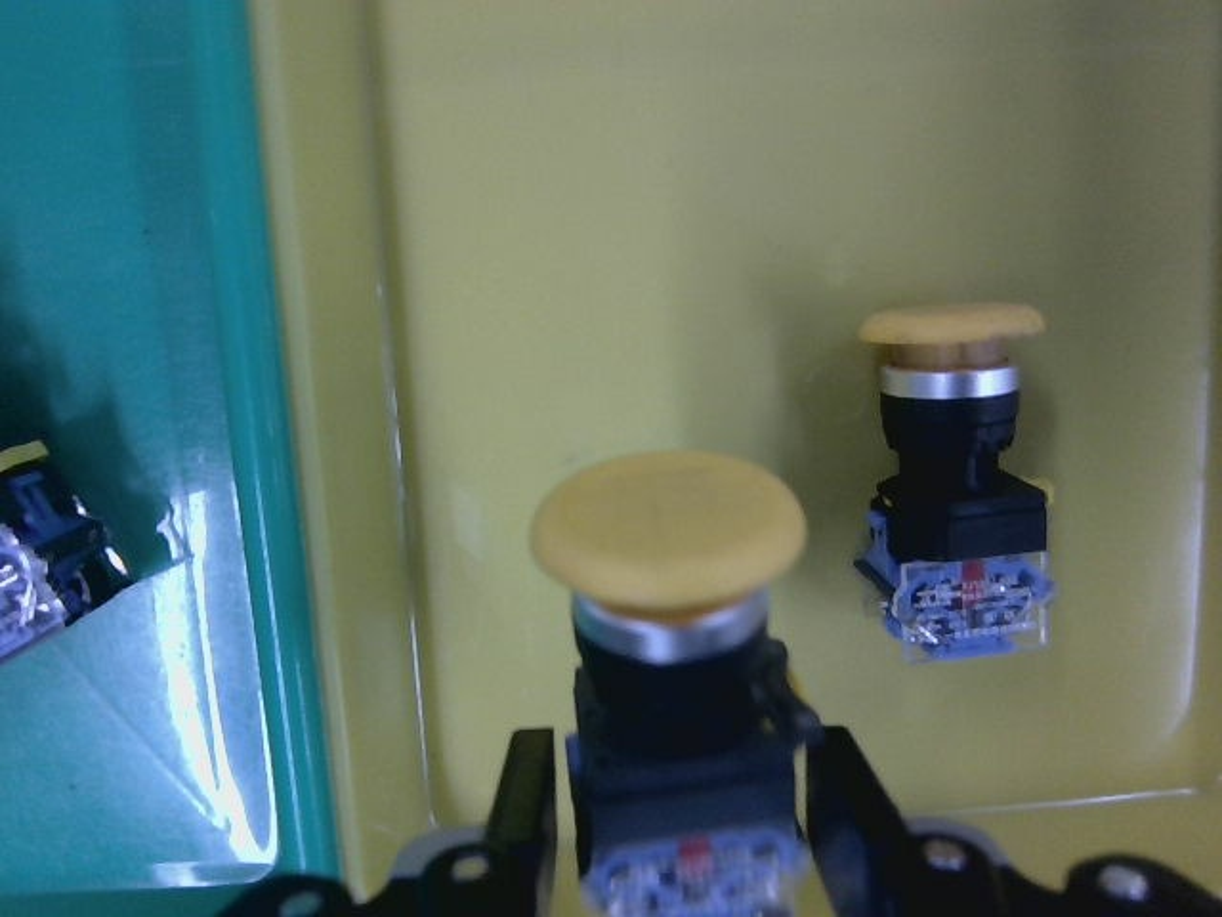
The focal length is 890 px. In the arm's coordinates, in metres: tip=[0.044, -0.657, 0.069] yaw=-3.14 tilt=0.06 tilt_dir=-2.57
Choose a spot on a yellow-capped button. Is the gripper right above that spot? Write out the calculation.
Yellow-capped button: at (669, 535)
Going straight down, the gripper lands at: (680, 778)
Error right in the picture ≈ -0.004 m
Error up in the picture ≈ 0.049 m
Picture right, in the arm's axes = (cos(yaw), sin(yaw)) = (cos(-3.14), sin(-3.14)) = (-1.000, -0.002)
Picture up, in the arm's axes = (-sin(yaw), cos(yaw)) = (0.002, -1.000)
Move = error right × picture right + error up × picture up = -0.004 × (-1.000, -0.002) + 0.049 × (0.002, -1.000) = (0.004, -0.049) m
Goal = tip + move = (0.044, -0.657) + (0.004, -0.049) = (0.048, -0.706) m
Distance to move = √(0.004² + (-0.049)²) = 0.049 m
Lined up (within 0.02 m)? 0.049 ≥ 0.02, so no
